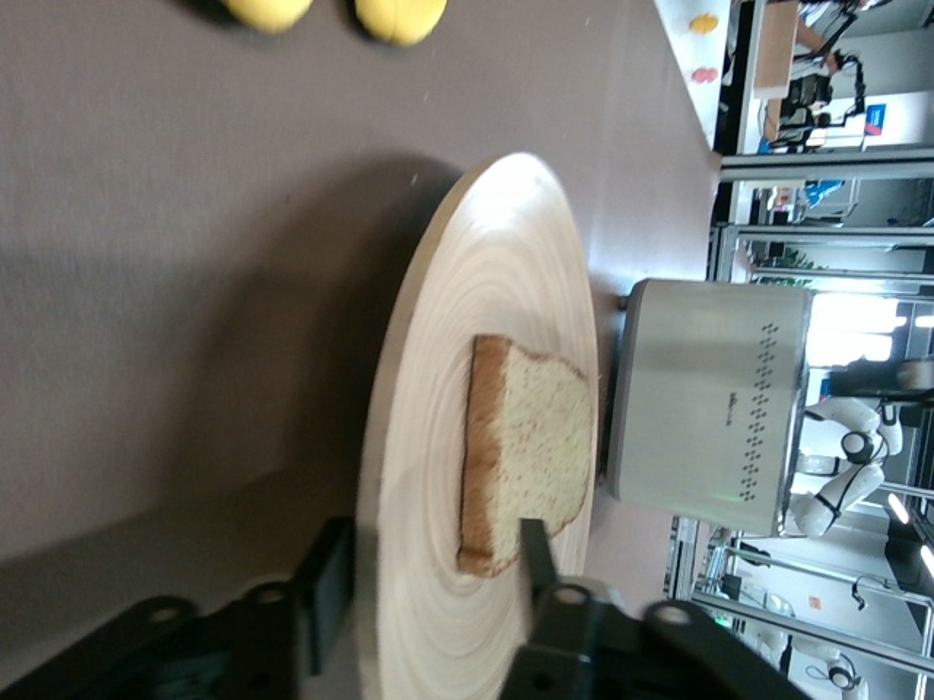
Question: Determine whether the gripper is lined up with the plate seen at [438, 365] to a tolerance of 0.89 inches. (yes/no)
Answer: no

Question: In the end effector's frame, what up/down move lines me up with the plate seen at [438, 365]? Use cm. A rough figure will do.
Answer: 5 up

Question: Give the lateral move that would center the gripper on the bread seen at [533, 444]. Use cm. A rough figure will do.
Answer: 4 right

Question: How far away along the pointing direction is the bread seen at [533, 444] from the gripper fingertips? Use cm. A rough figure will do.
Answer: 14

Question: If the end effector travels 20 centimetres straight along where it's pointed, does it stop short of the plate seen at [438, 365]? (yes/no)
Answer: no

